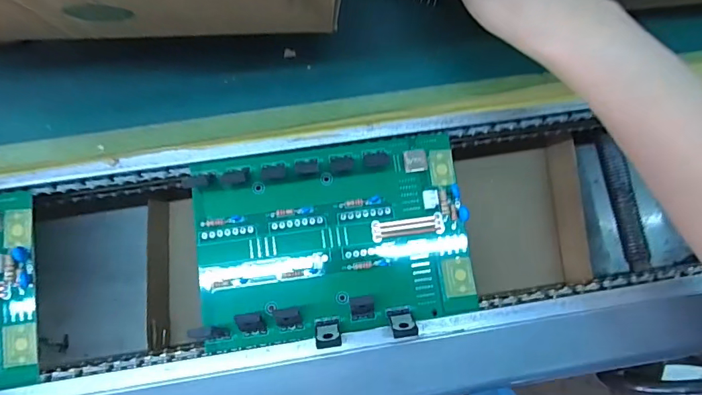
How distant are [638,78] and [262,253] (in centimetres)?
23.3

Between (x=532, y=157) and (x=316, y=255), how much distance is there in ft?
0.81

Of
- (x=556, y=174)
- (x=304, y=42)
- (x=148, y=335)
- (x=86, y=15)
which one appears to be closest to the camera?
(x=86, y=15)

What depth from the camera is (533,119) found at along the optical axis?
32.0 cm

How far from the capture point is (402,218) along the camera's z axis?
30.3 cm

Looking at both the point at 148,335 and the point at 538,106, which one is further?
the point at 148,335

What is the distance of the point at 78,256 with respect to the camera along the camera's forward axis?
0.40m

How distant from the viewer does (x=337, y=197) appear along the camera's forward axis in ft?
0.99

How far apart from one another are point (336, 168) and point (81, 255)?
0.26 m

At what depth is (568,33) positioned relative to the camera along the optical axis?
222 mm

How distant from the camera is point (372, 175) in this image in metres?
0.31

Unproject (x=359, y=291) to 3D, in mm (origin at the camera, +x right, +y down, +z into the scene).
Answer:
(5, 61, 292)

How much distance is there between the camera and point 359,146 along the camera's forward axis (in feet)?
1.02

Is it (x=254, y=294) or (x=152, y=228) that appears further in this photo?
(x=152, y=228)

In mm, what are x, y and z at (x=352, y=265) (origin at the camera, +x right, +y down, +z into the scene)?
(1, 45, 295)

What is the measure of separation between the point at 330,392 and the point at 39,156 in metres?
0.24

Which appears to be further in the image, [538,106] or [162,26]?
[538,106]

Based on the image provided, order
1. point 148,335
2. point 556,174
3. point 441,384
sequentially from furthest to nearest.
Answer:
point 556,174 → point 148,335 → point 441,384

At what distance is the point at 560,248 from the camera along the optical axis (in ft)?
1.31

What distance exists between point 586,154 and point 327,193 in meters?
0.27

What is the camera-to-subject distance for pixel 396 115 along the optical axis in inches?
11.95

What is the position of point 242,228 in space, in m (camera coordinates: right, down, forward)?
(-0.072, 0.021, 0.298)

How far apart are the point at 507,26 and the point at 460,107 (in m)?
0.07
